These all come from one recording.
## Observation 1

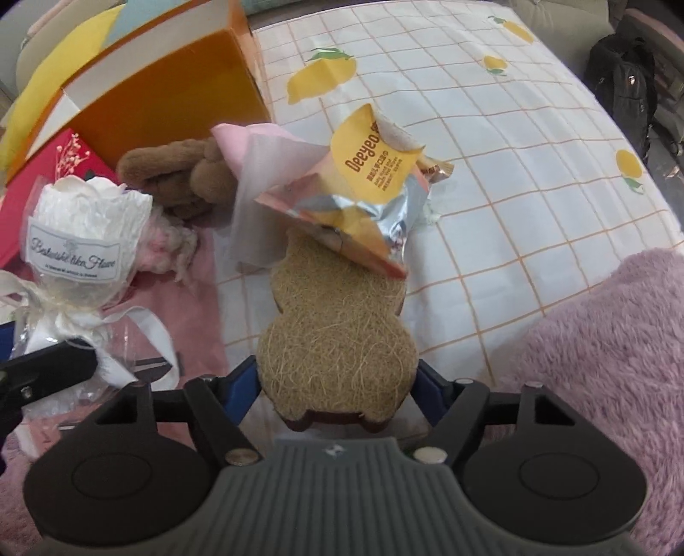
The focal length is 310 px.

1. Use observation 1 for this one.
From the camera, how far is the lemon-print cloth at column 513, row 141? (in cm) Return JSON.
{"result_cm": 22.8}
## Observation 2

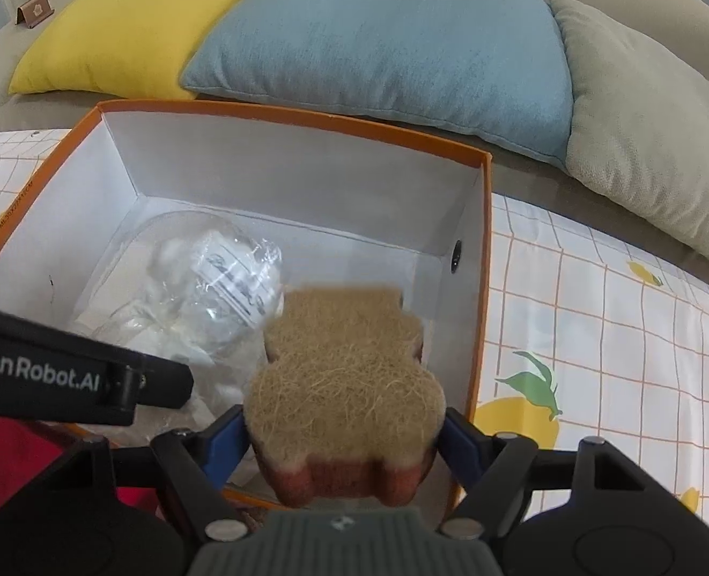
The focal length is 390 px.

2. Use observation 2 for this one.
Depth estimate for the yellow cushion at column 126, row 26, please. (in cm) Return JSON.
{"result_cm": 35.7}
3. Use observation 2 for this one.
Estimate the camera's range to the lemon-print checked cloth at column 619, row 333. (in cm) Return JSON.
{"result_cm": 29.2}
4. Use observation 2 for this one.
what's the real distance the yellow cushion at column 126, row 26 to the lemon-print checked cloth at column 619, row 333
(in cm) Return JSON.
{"result_cm": 62.4}
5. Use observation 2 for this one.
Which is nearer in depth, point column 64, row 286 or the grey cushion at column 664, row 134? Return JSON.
{"result": "point column 64, row 286"}
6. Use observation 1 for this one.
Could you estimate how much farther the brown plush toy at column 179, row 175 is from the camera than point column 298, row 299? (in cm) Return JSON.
{"result_cm": 4.7}
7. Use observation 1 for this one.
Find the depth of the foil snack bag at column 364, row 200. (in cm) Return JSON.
{"result_cm": 14.4}
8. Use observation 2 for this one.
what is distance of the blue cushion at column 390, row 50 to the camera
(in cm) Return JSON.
{"result_cm": 33.1}
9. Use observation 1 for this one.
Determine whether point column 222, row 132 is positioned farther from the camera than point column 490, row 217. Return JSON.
{"result": false}
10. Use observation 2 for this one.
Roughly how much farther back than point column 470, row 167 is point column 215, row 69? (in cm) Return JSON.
{"result_cm": 12.3}
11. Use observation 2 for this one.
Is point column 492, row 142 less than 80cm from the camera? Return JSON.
{"result": true}
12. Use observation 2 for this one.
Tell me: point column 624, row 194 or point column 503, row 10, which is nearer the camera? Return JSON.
{"result": "point column 624, row 194"}
